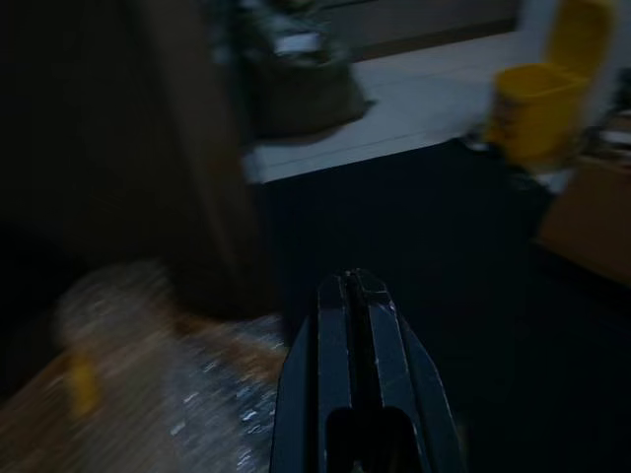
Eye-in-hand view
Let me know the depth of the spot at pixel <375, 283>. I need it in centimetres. roughly 9.5 cm
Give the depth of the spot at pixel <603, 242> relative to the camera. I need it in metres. roughly 0.896 m
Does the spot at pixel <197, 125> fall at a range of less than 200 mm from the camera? no
